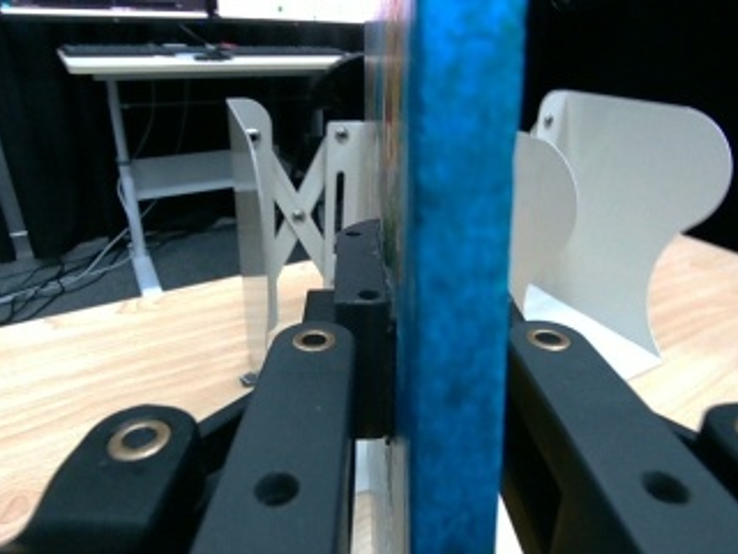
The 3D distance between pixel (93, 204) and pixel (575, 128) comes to 198 centimeters.
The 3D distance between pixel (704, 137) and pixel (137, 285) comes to 179 centimeters.
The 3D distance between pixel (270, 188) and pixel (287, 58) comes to 150 centimeters.
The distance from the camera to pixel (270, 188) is 28 centimeters.
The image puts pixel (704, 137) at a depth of 31 centimeters.
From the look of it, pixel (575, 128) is 39 centimeters from the camera.
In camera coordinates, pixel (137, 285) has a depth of 177 centimeters.
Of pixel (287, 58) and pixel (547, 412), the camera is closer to pixel (547, 412).
